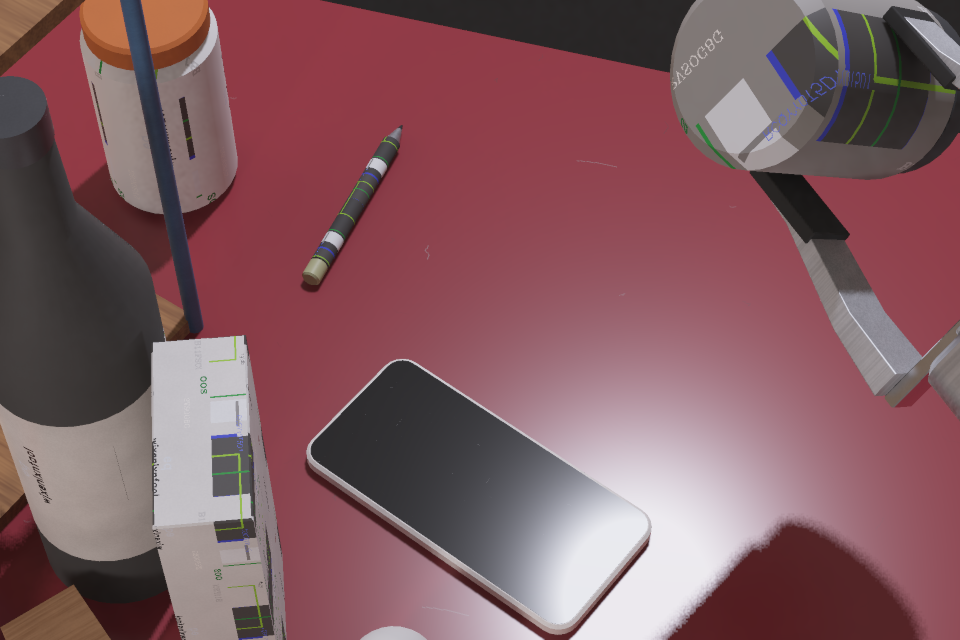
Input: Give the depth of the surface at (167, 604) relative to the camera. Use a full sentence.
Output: The surface at (167, 604) has a depth from the camera of 95.3 cm.
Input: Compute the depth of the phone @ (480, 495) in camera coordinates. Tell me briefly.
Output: From the lens, the phone @ (480, 495) is about 97.7 cm away.
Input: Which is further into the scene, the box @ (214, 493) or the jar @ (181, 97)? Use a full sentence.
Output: Between the box @ (214, 493) and the jar @ (181, 97), the one lying at greater depth is the jar.
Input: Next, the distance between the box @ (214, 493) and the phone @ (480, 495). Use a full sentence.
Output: distance from the box @ (214, 493) to the phone @ (480, 495) is roughly 22.3 cm
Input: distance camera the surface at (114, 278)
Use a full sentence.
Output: The surface at (114, 278) appears at a camera distance of 80.2 cm.
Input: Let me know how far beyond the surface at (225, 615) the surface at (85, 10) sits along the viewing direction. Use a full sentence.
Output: Subtracting the depth of the surface at (225, 615) from that of the surface at (85, 10) gives 17.5 cm.
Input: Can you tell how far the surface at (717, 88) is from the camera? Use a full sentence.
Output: The surface at (717, 88) lies at roughly 77.7 cm from the camera.
